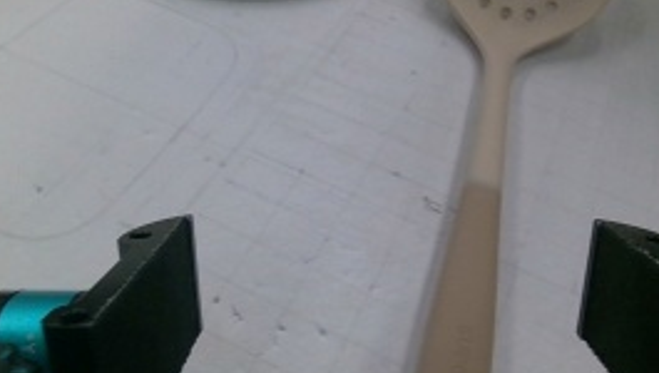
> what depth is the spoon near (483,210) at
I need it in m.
It's roughly 0.210 m from the lens.
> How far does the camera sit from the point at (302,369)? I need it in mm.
The depth is 175 mm.
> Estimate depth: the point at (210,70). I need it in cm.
Maybe 26.7 cm.
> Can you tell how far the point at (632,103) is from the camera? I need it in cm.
Close to 29.0 cm.
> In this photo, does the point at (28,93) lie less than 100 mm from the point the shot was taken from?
No
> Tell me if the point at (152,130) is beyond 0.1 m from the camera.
Yes
